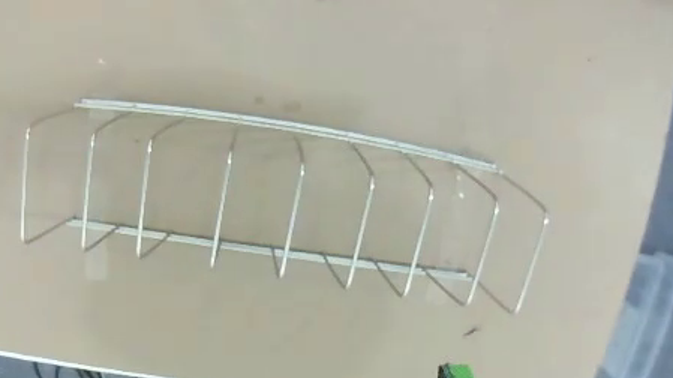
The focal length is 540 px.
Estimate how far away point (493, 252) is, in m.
0.40
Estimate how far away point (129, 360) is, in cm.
42.1
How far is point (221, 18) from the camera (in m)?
0.34
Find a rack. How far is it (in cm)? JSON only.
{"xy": [399, 275], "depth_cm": 40.5}
